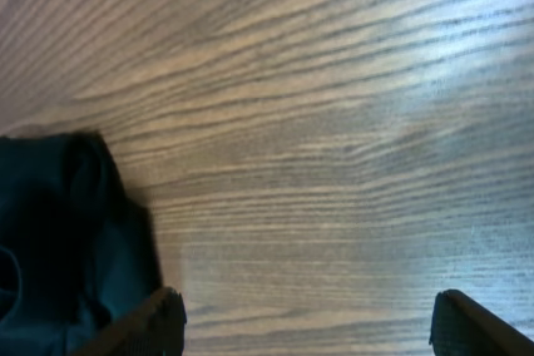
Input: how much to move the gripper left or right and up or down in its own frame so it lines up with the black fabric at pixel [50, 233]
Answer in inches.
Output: 7.0 in left and 3.5 in down
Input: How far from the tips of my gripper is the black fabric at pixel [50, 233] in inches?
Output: 10.0 in
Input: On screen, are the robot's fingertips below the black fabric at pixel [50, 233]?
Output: yes
